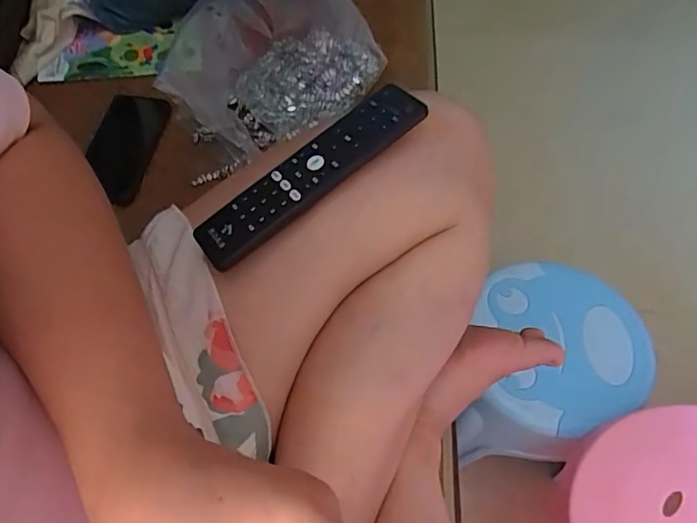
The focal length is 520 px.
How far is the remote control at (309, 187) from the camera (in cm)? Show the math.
Edge pixels: (204, 255), (414, 96)
Physical size across the line of sight ≈ 17.1 cm
Apparent size = √((414 - 204)² + (255 - 96)²) = 263 px
Distance from the camera = focal length × physical size / apparent size = 520 × 17.1 / 263 = 33.8 cm
